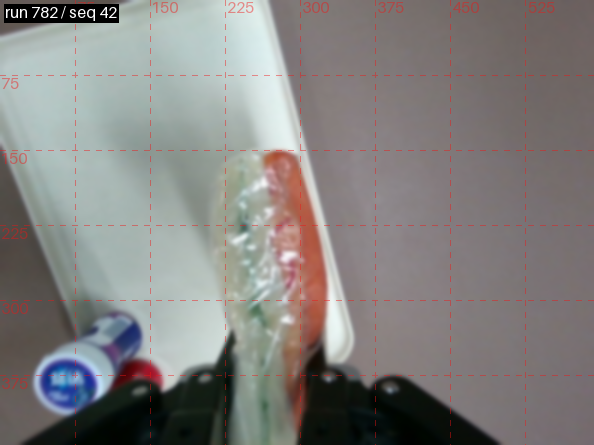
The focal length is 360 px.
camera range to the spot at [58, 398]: 0.28 m
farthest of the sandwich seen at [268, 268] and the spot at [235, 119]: the spot at [235, 119]
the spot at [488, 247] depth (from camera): 0.36 m
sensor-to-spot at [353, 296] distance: 0.37 m
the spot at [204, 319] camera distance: 0.36 m
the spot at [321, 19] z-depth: 0.32 m
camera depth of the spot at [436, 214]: 0.35 m
